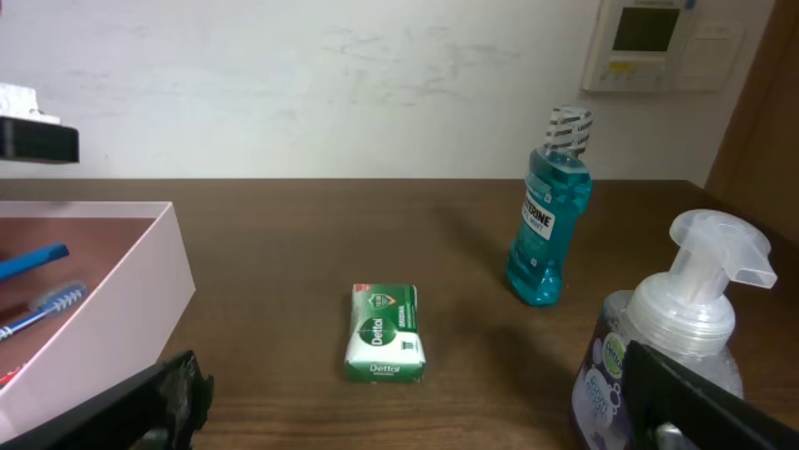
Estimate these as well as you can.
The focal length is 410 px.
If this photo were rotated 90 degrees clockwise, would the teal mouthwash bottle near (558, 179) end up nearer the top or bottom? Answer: bottom
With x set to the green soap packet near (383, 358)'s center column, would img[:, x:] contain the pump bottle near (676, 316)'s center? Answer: yes
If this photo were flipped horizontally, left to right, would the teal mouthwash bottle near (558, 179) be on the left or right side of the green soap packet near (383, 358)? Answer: left
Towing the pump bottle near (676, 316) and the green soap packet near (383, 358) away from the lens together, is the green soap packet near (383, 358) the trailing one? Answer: no
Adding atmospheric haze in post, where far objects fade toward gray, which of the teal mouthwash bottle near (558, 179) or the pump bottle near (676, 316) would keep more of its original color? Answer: the pump bottle
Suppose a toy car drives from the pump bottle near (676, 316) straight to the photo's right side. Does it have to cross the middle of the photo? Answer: no
